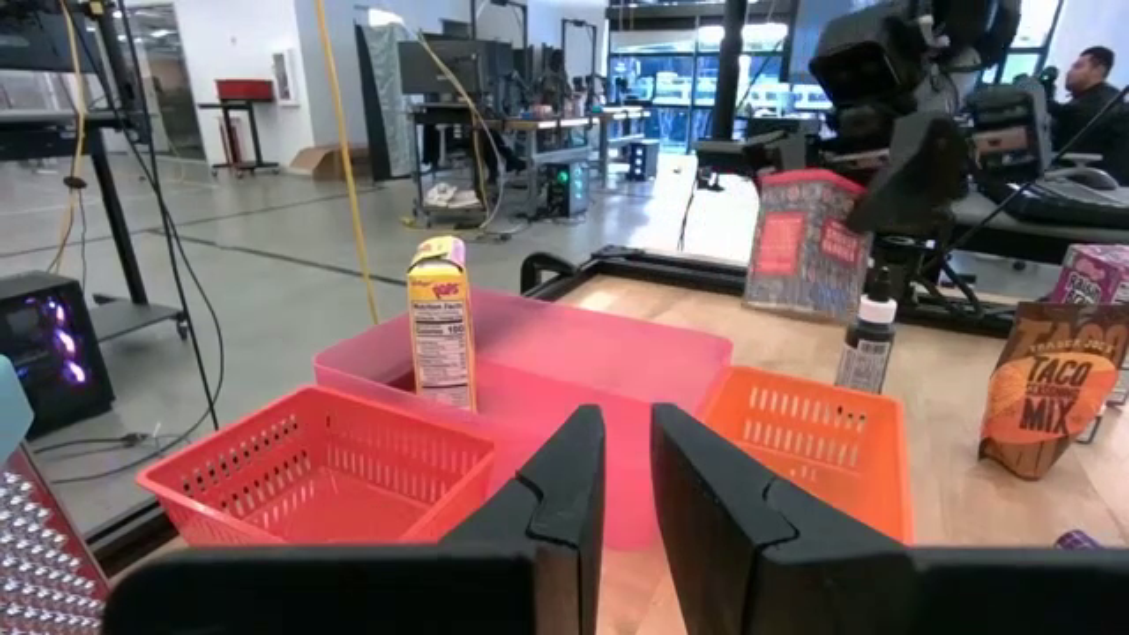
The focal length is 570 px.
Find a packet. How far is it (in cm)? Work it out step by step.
Position in the image: (1064, 351)
Edges: (1016, 475), (1082, 306)
Apparent span = sqrt((1082 - 1016)**2 + (475 - 306)**2) = 181 px
Real span ~ 11.9 cm
Distance = focal length * real span / apparent span = 570 * 11.9 / 181 = 37.5 cm
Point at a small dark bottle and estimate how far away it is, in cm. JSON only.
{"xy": [868, 346], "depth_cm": 43.6}
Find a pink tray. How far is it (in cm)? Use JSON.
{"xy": [567, 355], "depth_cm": 51.9}
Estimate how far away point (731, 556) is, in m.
0.07
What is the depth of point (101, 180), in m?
2.36
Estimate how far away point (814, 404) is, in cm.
39.2
